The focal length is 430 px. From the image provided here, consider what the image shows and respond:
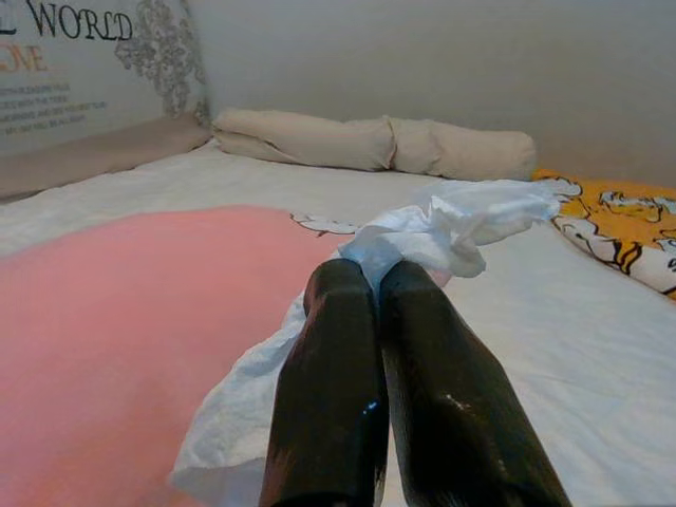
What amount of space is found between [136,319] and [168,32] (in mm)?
1115

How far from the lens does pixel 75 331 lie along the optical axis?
0.608ft

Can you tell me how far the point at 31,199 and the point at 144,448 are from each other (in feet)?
2.375

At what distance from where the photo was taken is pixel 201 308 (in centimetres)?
21.3

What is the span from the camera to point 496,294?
539 mm

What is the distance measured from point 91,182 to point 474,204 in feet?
2.888

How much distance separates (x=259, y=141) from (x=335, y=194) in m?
0.321

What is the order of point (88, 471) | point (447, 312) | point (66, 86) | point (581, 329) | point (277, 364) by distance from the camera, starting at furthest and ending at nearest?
point (66, 86)
point (581, 329)
point (88, 471)
point (277, 364)
point (447, 312)

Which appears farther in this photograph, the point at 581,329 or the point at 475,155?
the point at 475,155

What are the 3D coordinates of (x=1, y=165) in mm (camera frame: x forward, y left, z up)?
(715, 565, 141)

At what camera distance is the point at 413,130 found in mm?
1056

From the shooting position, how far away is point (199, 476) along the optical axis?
8.7 cm

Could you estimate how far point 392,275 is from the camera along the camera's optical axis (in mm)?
90

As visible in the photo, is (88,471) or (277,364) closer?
(277,364)

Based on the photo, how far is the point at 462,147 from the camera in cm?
102.6

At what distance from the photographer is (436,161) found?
104.6 centimetres

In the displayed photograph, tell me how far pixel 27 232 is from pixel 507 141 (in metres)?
0.960

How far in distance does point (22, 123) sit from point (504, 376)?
0.923 meters

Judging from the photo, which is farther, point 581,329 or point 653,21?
point 653,21

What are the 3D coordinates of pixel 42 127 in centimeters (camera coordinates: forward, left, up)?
(78.3, 54.4, 22.4)

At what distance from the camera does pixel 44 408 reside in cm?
15.5

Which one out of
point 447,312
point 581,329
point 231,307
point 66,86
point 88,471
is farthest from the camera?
point 66,86

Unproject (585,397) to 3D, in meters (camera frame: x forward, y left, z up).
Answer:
(0.372, -0.213, -0.129)
